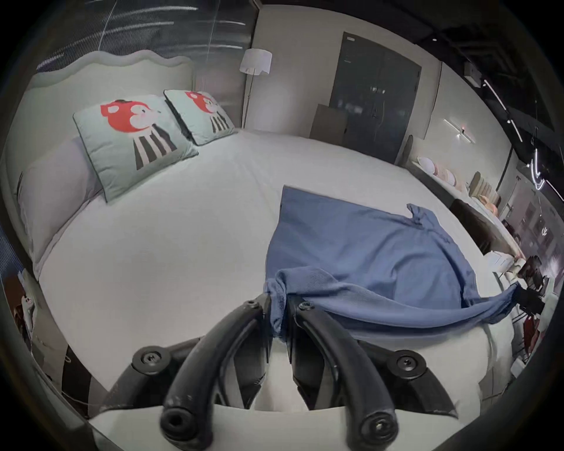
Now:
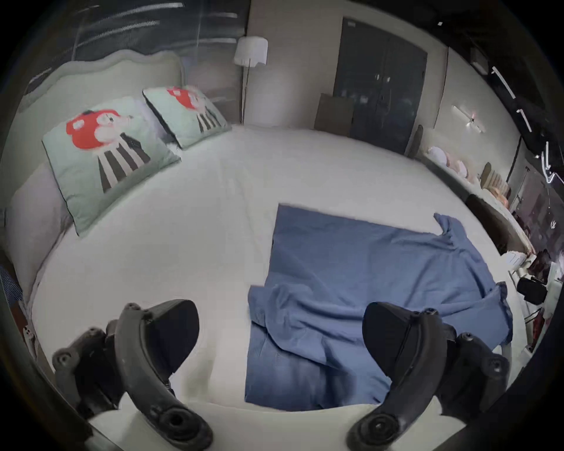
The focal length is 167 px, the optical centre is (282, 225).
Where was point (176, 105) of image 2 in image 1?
[193, 107]
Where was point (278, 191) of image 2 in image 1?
[283, 178]
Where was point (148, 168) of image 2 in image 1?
[174, 156]
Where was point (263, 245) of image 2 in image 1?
[273, 207]
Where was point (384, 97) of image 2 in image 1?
[377, 109]
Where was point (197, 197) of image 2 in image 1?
[220, 179]
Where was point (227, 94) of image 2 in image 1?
[231, 100]
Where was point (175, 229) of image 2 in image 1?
[206, 197]
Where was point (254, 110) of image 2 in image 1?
[254, 117]
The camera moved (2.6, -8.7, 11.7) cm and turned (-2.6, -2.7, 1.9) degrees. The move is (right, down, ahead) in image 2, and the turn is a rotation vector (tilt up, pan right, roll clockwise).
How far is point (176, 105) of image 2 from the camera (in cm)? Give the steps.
Match in image 1: (193, 107)
Lens distortion: too large to triangulate
Depth by eye ≈ 53.8 cm
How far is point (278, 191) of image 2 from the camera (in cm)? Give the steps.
Match in image 1: (283, 178)
Lens distortion: small
With the camera's turn undone = (283, 178) rotated by (2.6, 2.7, -1.9) degrees = (289, 170)
Disparity in y = 170 − 191 = -21 px
Pixels from centre = 170 − 225 = -55 px
Depth = (focal length × move down − pixels from centre × move ahead) / disparity = (167 × (-8.7) − (-55) × 11.7) / (-21) = (-1452.9 − (-643.5)) / (-21) = -809.4 / (-21) = 38.5 cm
